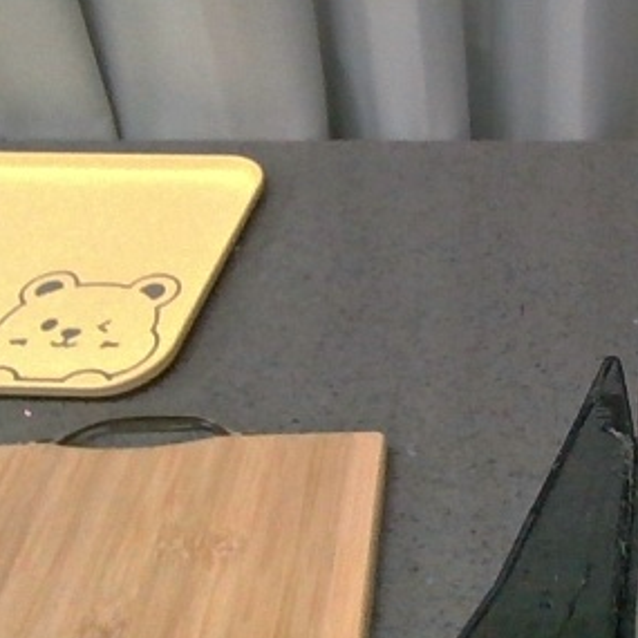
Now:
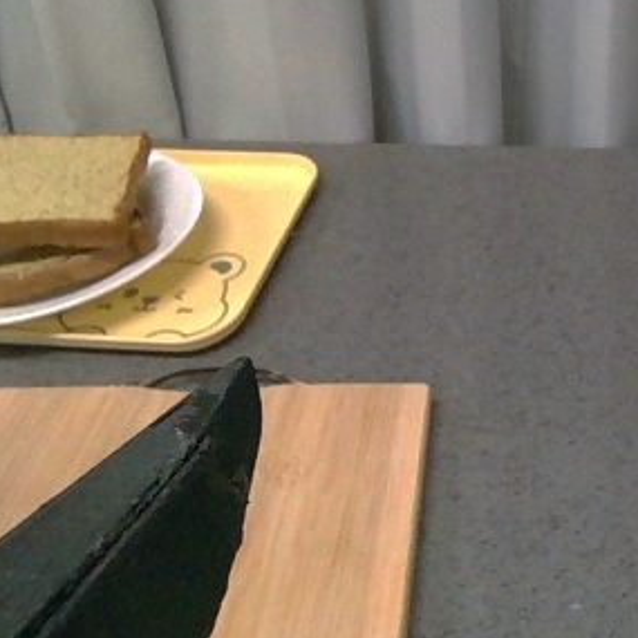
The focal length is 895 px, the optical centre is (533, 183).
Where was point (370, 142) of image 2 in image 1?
[323, 138]
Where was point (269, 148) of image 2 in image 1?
[210, 150]
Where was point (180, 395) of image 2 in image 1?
[96, 453]
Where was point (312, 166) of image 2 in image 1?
[257, 170]
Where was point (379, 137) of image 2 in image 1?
[333, 133]
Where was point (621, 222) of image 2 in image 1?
[599, 228]
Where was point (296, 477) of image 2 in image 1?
[228, 554]
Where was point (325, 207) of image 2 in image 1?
[272, 216]
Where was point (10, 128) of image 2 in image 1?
out of view
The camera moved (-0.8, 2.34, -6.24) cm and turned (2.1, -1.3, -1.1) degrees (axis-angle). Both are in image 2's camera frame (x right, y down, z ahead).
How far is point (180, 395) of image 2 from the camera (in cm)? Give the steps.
Same point in image 1: (96, 453)
Lens distortion: small
Corrected for the turn = (96, 453) rotated by (-2.1, 1.3, 1.1) degrees = (111, 478)
Shift in y = 478 - 395 = 83 px
Pixels from centre = 478 - 183 = 295 px
Depth = (focal length · move down - pixels from centre · move ahead) / shift = (895 · 2.34 - 295 · (-6.24)) / 83 = (2094.3 - (-1840.8)) / 83 = 3935.1 / 83 = 47.4 cm
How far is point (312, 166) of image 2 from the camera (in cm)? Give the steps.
Same point in image 1: (257, 170)
Lens distortion: small
Corrected for the turn = (257, 170) rotated by (-2.1, 1.3, 1.1) degrees = (279, 198)
Shift in x = 279 - 312 = -33 px
Pixels from centre = 279 - 533 = -254 px
Depth = (focal length · move right - pixels from centre · move ahead) / shift = (895 · (-0.8) - (-254) · (-6.24)) / (-33) = (-716 - 1584.96) / (-33) = -2300.96 / (-33) = 69.7 cm
